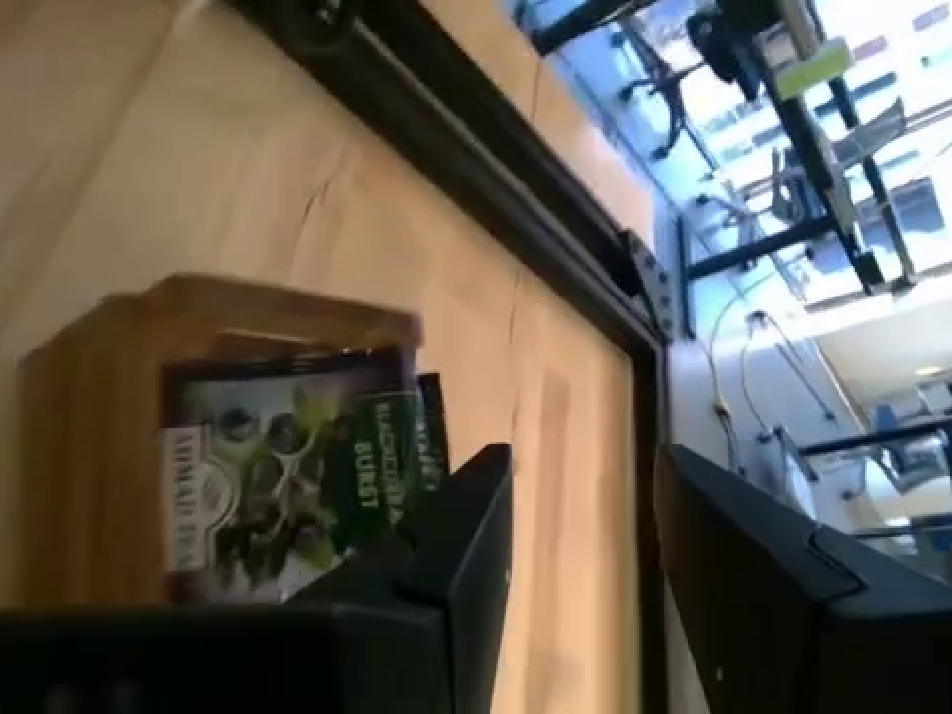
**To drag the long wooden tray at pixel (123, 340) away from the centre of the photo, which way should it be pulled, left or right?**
left

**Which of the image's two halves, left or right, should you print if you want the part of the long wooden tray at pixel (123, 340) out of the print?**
right

